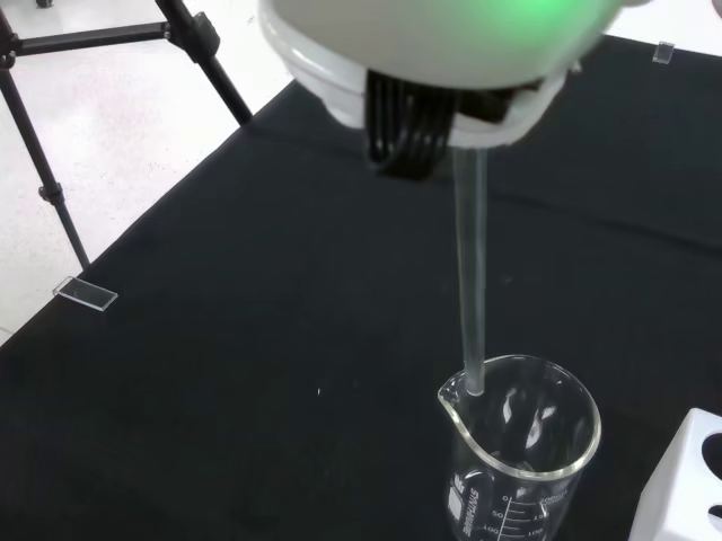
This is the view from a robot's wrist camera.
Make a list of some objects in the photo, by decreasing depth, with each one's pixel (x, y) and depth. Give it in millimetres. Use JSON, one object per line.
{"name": "black tripod", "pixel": [195, 35], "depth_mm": 641}
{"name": "clear glass beaker", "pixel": [522, 445], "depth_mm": 371}
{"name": "white rack with holes", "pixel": [681, 500], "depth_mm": 305}

